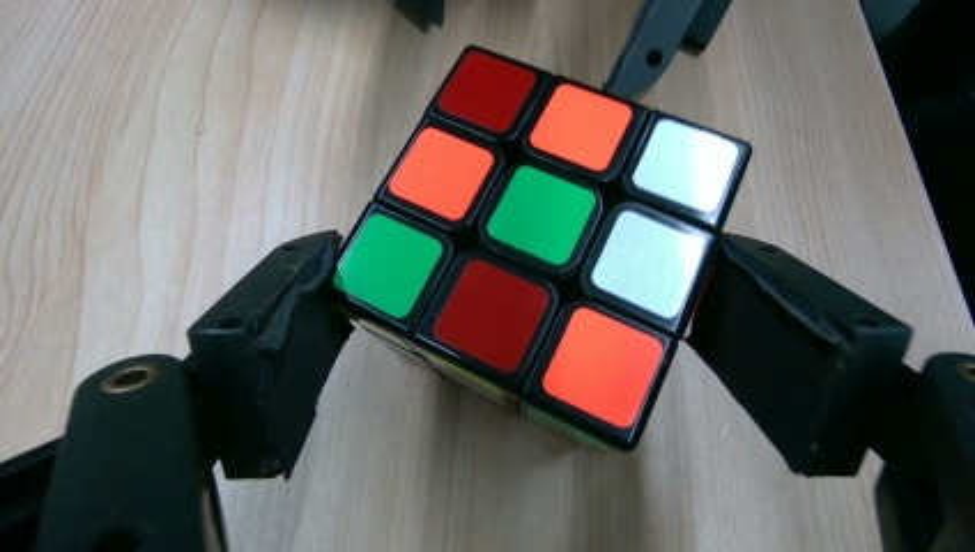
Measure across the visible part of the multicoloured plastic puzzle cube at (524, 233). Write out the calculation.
Physical size ≈ 5.2 cm
Edges: (390, 177), (693, 304)
Size in pixels = √((693 − 390)² + (304 − 177)²) = 329 px
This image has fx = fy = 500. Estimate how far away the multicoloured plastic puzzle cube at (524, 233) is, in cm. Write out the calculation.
Depth = focal length × physical size / size in pixels = 500 × 5.2 / 329 = 7.9 cm
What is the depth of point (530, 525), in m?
0.117
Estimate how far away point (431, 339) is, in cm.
7.4
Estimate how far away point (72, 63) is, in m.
0.177
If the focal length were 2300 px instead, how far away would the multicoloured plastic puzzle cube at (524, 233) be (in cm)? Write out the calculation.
Depth = focal length × physical size / size in pixels = 2300 × 5.2 / 329 = 36.4 cm
